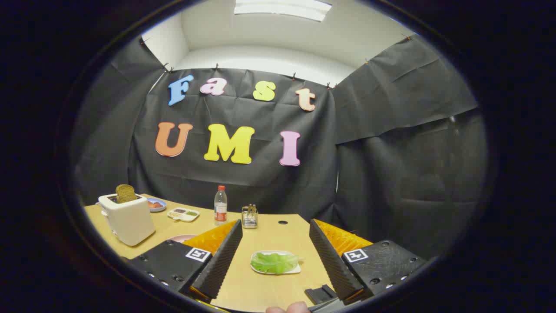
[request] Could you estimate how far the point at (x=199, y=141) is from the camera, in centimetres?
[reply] 90.1 cm
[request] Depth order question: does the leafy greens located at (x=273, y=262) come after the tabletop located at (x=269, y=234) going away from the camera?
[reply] no
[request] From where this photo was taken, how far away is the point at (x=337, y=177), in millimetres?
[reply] 1093 mm
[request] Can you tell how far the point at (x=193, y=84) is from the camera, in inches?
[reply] 35.0 in
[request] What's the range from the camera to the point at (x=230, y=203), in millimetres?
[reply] 914 mm
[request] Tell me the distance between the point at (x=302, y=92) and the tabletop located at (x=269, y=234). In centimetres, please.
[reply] 127.8 cm
